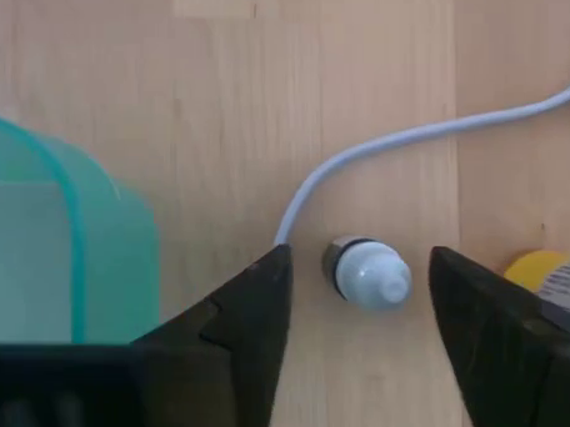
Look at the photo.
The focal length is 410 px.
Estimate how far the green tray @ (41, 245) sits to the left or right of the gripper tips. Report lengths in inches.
3.8in left
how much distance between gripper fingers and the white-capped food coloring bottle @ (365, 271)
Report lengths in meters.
~0.012m
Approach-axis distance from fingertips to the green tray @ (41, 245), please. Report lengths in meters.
~0.017m
